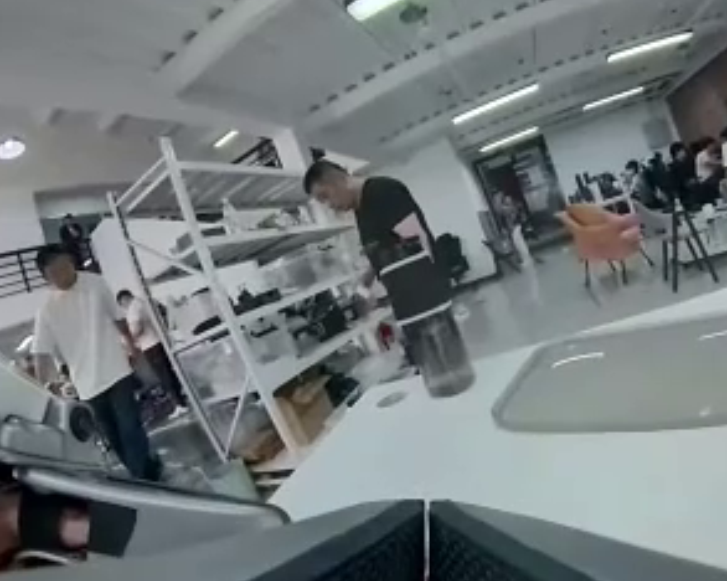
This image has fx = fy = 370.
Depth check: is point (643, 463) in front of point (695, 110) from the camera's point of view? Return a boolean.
true
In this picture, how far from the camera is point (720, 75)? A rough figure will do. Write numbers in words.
three hundred fifty-one centimetres
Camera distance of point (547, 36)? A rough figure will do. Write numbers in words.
three hundred fifty-seven centimetres
